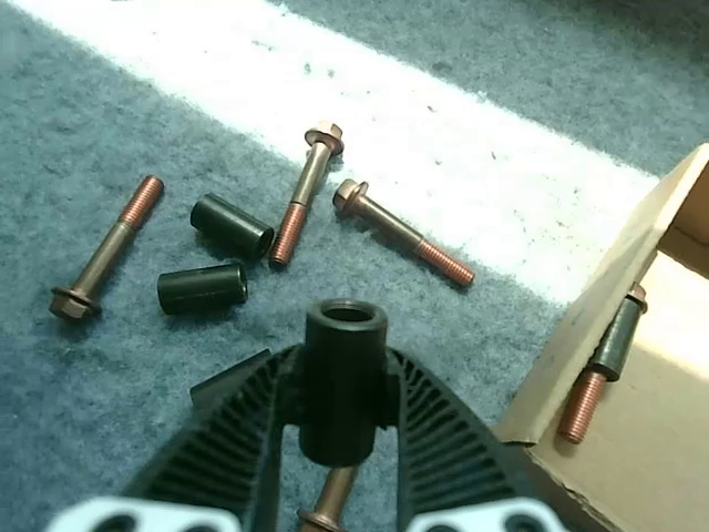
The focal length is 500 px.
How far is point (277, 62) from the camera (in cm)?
27.6
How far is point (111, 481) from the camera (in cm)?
19.1
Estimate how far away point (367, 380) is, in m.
0.119
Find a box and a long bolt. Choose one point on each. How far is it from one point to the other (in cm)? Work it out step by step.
Box: at (636, 473), depth ≈ 20.3 cm
Long bolt: at (350, 200), depth ≈ 23.0 cm
Offset in the image plane ≈ 16.4 cm
Depth offset = 23.0 - 20.3 = 2.7 cm
Distance = sqrt(offset in the image plane^2 + depth offset^2) = sqrt(16.4^2 + 2.7^2) = 16.6 cm
